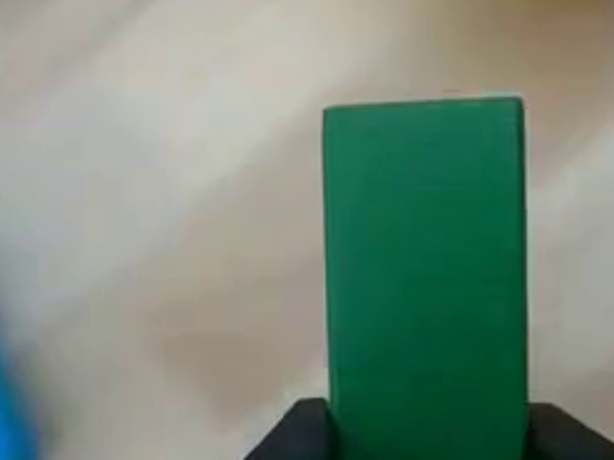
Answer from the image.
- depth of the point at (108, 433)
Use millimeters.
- 179 millimeters
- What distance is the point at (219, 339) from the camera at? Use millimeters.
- 178 millimeters
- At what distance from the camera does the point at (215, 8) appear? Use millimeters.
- 194 millimeters
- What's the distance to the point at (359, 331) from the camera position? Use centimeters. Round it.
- 9 centimeters
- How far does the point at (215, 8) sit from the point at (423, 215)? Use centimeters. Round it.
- 12 centimeters
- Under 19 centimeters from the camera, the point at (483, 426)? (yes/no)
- yes
